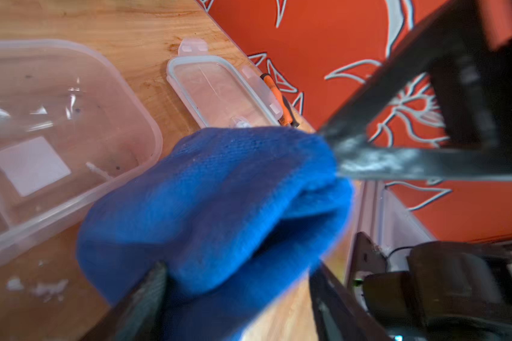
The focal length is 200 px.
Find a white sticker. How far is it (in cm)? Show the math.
Pixel: (31, 165)
Edges: (20, 143), (42, 187)
Size in pixels = sqrt((42 - 20)^2 + (187 - 143)^2) = 49 px
Real size: about 4.3 cm
Distance from the camera = focal length * real size / size in pixels = 200 * 4.3 / 49 = 17.6 cm
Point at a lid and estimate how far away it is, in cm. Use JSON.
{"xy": [226, 98], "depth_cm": 35.2}
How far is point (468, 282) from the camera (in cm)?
18.8
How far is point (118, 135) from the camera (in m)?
0.223
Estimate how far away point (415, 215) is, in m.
0.493
